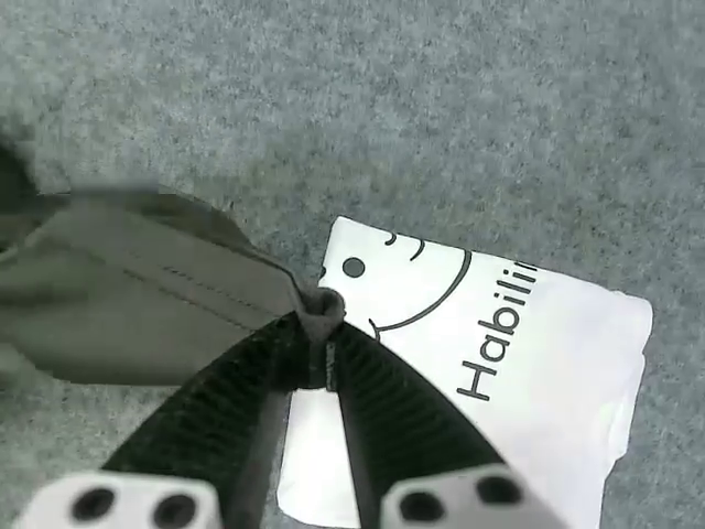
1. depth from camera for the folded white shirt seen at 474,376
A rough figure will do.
The folded white shirt seen at 474,376 sits about 24 centimeters away.
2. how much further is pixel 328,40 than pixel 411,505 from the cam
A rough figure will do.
by 17 centimeters
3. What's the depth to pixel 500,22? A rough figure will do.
Its depth is about 25 centimeters.
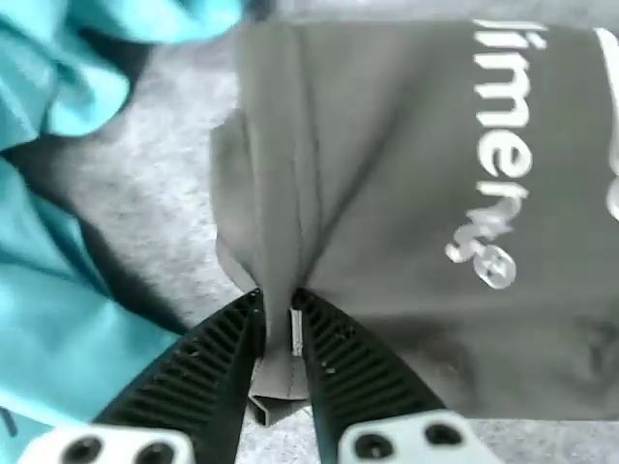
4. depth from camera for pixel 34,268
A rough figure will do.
Pixel 34,268 sits about 13 centimeters away.
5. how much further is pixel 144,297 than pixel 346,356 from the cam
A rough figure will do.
by 7 centimeters
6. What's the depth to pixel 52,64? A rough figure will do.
Its depth is about 12 centimeters.
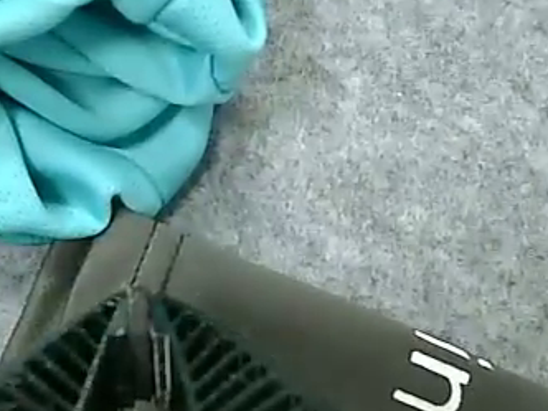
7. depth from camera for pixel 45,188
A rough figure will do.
Pixel 45,188 sits about 15 centimeters away.
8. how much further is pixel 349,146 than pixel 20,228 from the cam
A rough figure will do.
by 4 centimeters
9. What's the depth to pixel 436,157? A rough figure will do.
Its depth is about 20 centimeters.
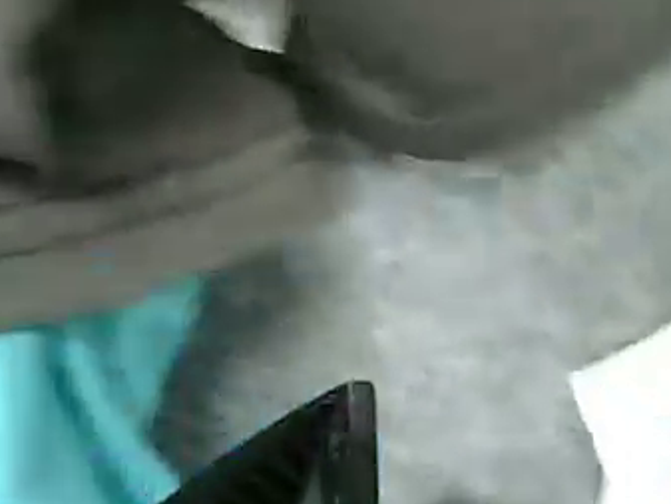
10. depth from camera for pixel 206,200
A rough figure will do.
Pixel 206,200 sits about 14 centimeters away.
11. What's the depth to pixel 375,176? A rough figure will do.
Its depth is about 19 centimeters.
